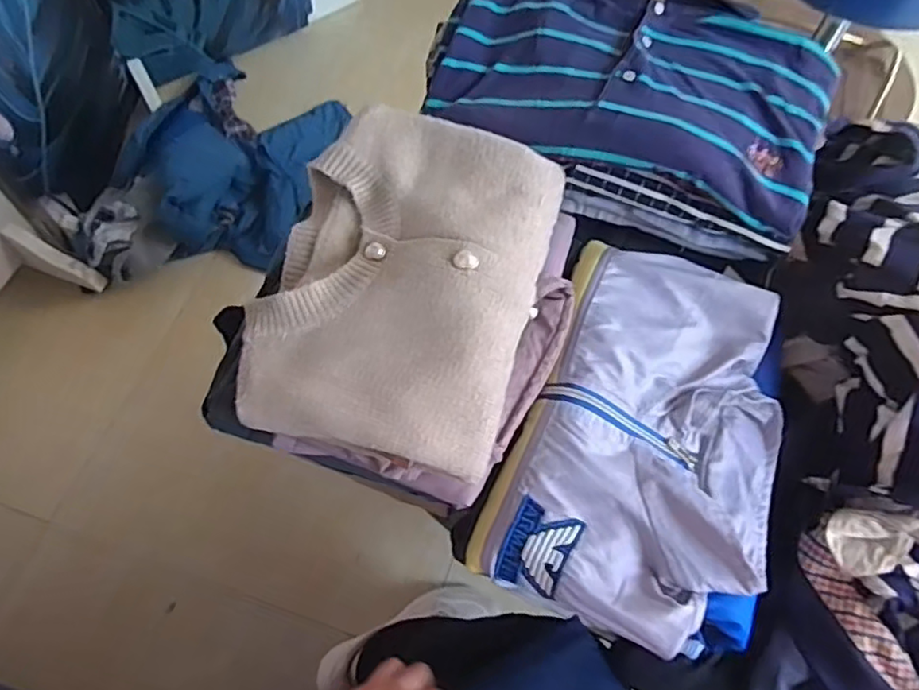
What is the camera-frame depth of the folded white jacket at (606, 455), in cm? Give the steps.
Edge pixels: (733, 278), (595, 629)
Real span across the view ≈ 29.8 cm
Apparent span = √((733 - 595)² + (629 - 278)²) = 377 px
Focal length ≈ 640 px
Distance from the camera = focal length · real span / apparent span = 640 · 29.8 / 377 = 50.6 cm
